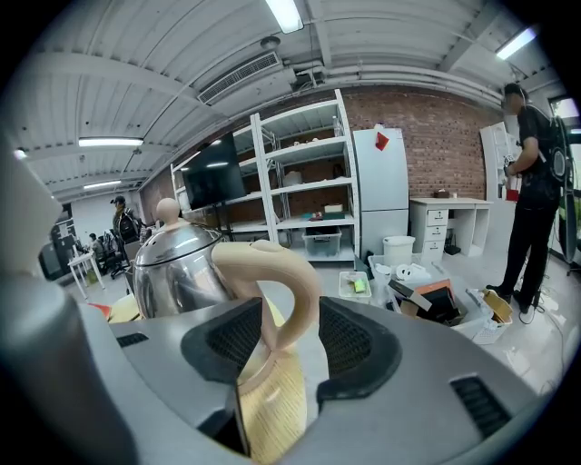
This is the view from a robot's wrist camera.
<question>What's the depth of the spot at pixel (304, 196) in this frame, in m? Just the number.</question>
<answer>2.06</answer>
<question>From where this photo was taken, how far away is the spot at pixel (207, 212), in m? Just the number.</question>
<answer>2.70</answer>
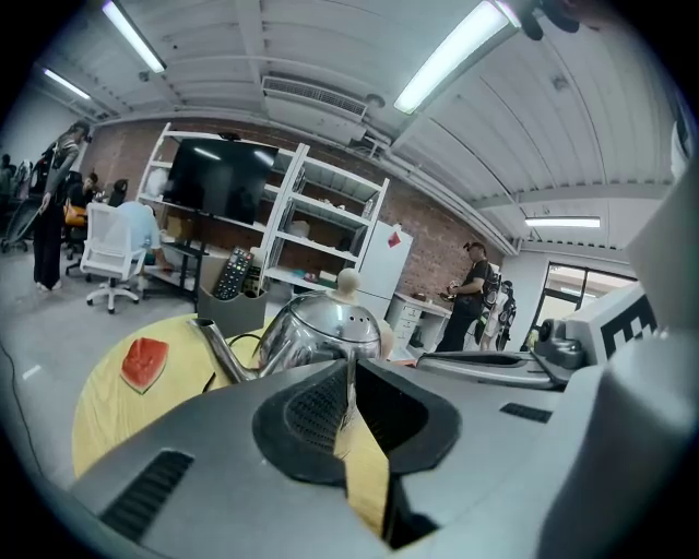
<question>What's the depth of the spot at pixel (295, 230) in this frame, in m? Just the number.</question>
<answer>1.88</answer>
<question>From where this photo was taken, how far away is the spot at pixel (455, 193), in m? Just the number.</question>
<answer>2.68</answer>
